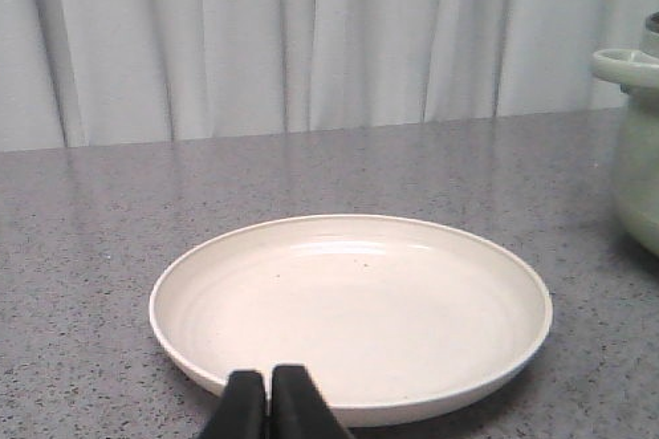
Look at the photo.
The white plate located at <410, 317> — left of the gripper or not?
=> Nope
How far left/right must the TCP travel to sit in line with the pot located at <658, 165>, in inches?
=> Estimate: 8.4 inches to the right.
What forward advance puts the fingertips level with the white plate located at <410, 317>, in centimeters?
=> 20.5 centimeters or so.
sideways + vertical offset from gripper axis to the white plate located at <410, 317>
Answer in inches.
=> Go 3.2 inches to the right and 3.5 inches down.
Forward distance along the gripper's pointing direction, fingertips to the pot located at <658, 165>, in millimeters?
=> Approximately 239 millimeters.
